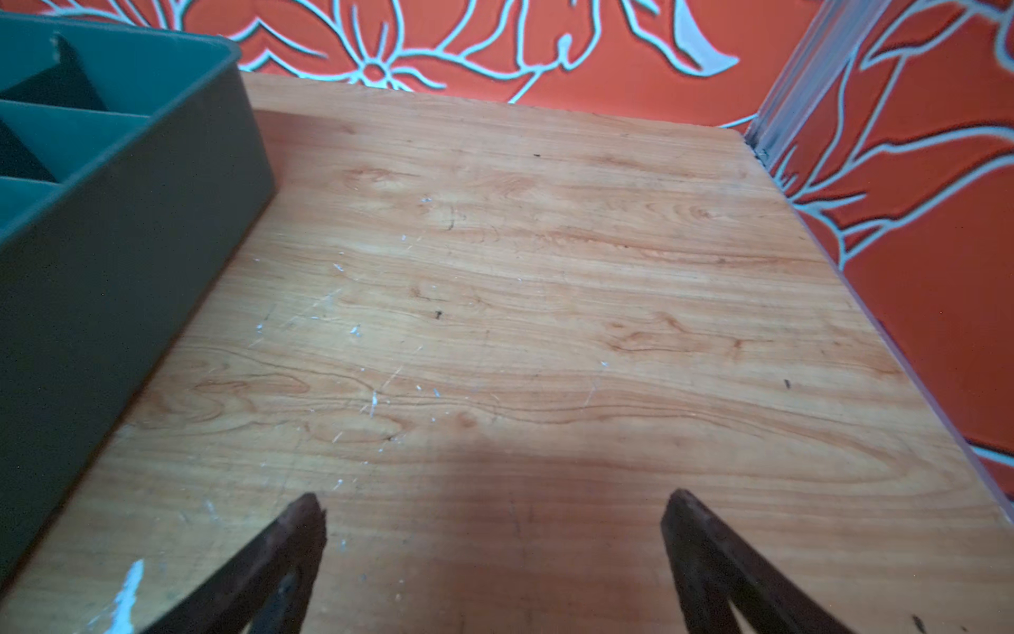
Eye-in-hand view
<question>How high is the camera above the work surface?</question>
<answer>It's 6.7 inches up.</answer>
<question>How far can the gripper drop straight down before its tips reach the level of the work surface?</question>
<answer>I'd estimate 2.5 inches.</answer>
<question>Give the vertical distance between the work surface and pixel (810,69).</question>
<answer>It's 2.2 inches up.</answer>
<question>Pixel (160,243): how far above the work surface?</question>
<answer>It's 1.6 inches up.</answer>
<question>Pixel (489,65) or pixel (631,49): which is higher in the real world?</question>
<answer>It's pixel (631,49).</answer>
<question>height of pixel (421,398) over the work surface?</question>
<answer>It's 0.0 inches up.</answer>
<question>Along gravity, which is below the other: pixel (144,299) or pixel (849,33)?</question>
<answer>It's pixel (144,299).</answer>
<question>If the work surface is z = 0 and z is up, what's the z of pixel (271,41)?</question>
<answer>Its height is 0.7 inches.</answer>
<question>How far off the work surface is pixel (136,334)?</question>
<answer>It's 0.8 inches up.</answer>
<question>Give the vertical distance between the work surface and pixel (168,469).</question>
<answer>It's 0.0 inches up.</answer>
